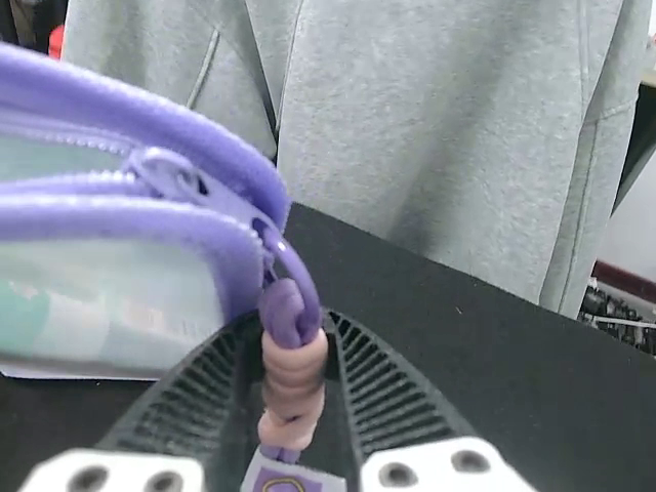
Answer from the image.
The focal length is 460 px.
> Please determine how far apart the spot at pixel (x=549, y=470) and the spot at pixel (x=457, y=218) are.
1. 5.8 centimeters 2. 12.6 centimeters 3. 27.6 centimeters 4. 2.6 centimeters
3. 27.6 centimeters
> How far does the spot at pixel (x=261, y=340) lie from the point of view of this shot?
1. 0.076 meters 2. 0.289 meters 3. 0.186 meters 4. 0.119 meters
4. 0.119 meters
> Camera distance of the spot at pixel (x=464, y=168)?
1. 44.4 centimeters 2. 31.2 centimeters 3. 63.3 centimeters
1. 44.4 centimeters
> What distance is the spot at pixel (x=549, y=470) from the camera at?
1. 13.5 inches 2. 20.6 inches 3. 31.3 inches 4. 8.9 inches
4. 8.9 inches
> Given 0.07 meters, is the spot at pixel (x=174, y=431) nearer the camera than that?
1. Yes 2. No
2. No
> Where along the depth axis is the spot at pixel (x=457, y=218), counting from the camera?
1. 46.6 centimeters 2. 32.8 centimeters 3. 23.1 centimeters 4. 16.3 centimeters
1. 46.6 centimeters
